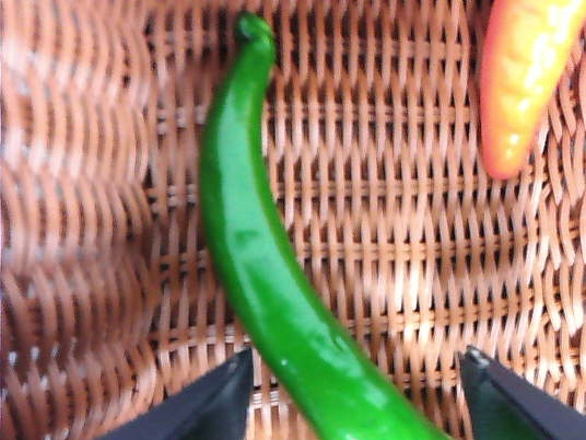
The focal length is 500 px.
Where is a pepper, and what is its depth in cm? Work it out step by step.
Pixel: (530, 33)
Opposite edges: (481, 64), (552, 93)
Apparent span = sqrt((552 - 481)**2 + (93 - 64)**2) = 77 px
Actual span ~ 2.4 cm
Depth = focal length * actual span / apparent span = 500 * 2.4 / 77 = 15.6 cm
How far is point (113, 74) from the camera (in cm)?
13.9
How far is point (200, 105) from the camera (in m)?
0.156
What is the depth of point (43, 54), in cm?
11.3
